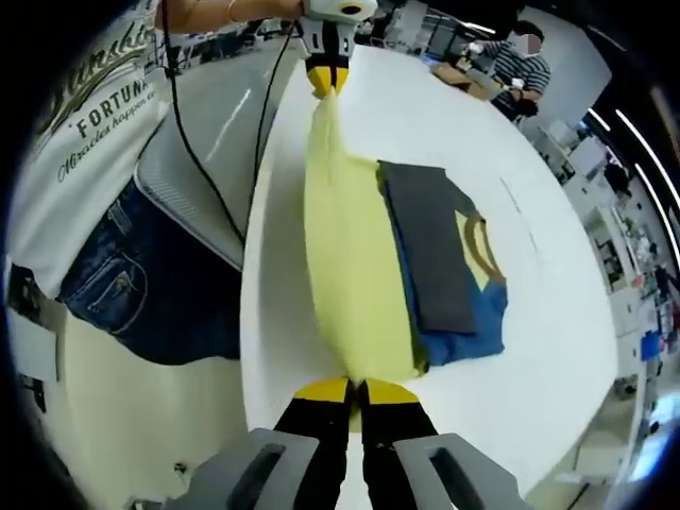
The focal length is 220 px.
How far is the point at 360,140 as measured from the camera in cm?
38.8

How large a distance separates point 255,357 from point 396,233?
9.35 inches

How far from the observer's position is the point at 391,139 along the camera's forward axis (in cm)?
41.1

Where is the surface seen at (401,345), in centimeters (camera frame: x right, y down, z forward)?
(5.8, 8.5, 24.6)

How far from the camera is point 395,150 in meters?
0.396

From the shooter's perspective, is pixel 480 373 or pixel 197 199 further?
pixel 480 373

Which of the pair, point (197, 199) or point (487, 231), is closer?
point (197, 199)

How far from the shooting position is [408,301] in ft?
0.874

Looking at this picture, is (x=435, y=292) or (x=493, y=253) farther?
(x=493, y=253)

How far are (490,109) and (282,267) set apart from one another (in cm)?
132.3

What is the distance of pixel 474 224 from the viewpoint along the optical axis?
0.347 metres

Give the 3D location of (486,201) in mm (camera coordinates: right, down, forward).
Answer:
(284, -149, 396)

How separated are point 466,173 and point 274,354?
1.642 ft

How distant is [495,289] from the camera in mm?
300

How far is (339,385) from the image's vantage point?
0.096 m

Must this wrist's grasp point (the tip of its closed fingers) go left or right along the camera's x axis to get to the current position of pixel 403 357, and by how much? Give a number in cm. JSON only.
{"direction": "right", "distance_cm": 4.9}

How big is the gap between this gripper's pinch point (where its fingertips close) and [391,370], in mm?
124

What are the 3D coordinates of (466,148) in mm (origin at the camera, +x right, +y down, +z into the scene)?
(312, -334, 481)

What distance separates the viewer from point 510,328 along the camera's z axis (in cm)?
28.9

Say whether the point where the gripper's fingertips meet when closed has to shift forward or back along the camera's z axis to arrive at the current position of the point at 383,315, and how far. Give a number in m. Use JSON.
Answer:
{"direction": "forward", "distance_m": 0.128}

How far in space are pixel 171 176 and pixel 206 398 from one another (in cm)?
109.8

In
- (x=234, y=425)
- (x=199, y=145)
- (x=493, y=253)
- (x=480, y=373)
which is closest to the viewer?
(x=199, y=145)

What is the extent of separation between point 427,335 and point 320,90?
327 millimetres

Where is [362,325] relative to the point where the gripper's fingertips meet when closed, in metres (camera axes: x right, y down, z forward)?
(0.002, 0.004, 0.119)

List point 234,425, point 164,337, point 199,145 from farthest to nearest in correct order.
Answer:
point 234,425
point 164,337
point 199,145

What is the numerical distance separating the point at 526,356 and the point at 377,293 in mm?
288

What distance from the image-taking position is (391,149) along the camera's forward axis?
1.296 ft
